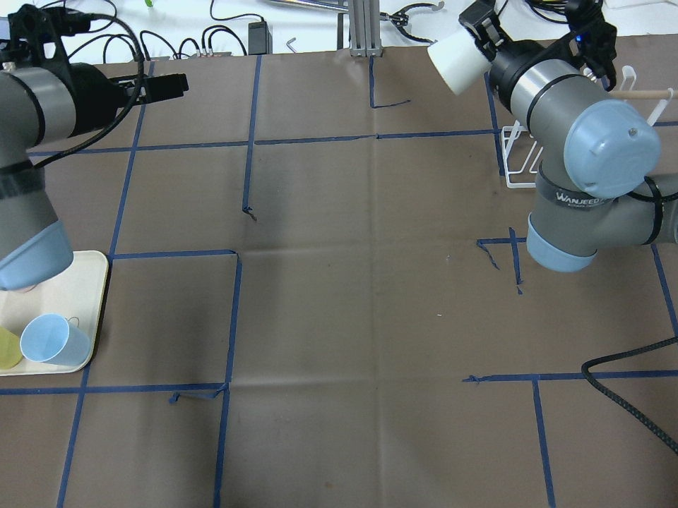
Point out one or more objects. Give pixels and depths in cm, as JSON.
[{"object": "aluminium frame post", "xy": [364, 15], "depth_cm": 97.0}, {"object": "black power adapter", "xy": [260, 39], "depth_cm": 120.5}]
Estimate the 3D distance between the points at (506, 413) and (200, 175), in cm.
70.6
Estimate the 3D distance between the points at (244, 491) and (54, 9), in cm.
65.3
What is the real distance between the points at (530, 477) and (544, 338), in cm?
21.2
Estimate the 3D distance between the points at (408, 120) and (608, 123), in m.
0.61
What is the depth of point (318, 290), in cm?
85.9
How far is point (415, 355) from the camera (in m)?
0.80
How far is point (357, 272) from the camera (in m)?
0.86
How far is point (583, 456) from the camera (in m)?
0.73
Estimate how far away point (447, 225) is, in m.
0.90
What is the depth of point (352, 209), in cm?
91.5
